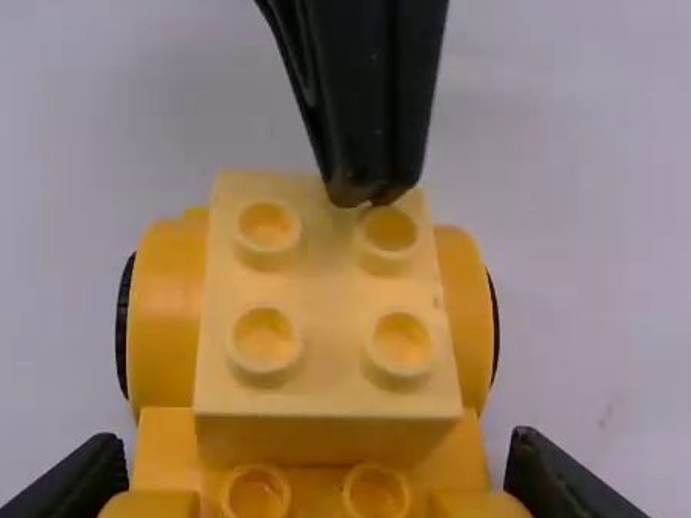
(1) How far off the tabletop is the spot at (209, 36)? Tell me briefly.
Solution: Its height is 0.0 centimeters.
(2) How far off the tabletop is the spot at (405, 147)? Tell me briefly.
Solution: Its height is 6.0 centimeters.
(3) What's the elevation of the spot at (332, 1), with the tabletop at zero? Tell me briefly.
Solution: It's 7.3 centimeters up.
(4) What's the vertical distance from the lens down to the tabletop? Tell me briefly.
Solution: It's 10.7 centimeters up.
